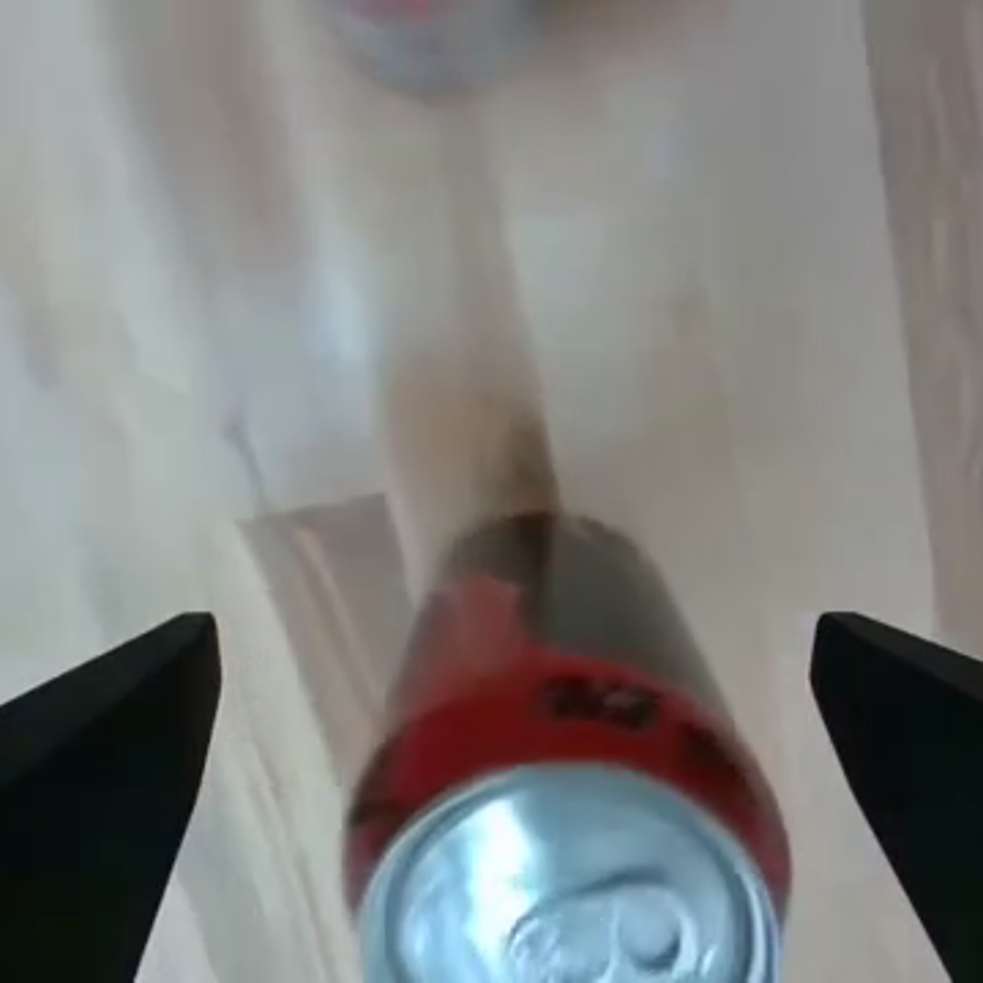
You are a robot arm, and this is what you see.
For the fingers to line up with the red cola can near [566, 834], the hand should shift 0.5 cm right.
